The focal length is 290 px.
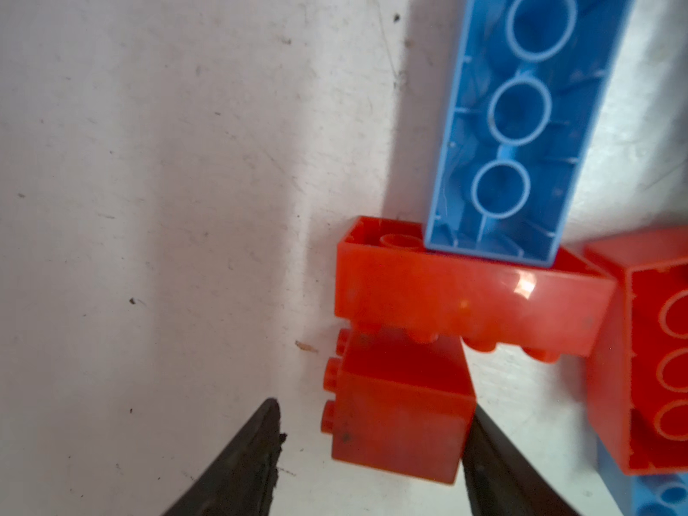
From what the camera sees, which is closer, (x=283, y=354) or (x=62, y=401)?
(x=283, y=354)

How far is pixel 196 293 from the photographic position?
4.84 inches

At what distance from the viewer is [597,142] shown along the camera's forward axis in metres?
0.076

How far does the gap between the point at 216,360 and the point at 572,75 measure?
0.498ft

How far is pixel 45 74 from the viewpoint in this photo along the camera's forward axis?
0.352ft

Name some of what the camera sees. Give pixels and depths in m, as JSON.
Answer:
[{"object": "red lego", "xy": [401, 415], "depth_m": 0.078}]

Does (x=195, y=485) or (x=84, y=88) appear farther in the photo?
(x=84, y=88)

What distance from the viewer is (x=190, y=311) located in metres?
0.127

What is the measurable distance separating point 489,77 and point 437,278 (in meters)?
0.049

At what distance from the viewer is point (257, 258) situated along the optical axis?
112 mm

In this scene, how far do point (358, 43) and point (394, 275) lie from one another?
0.064 metres

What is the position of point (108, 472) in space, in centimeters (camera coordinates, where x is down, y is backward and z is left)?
(11.0, -17.4, 12.9)

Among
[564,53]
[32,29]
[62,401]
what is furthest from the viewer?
[62,401]

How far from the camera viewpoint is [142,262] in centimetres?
12.4

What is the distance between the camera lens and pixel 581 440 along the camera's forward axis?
10.6 cm

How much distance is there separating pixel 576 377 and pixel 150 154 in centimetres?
17.1

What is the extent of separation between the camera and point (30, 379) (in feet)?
0.529

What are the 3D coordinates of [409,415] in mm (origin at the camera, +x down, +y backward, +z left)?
(40, -78, -18)
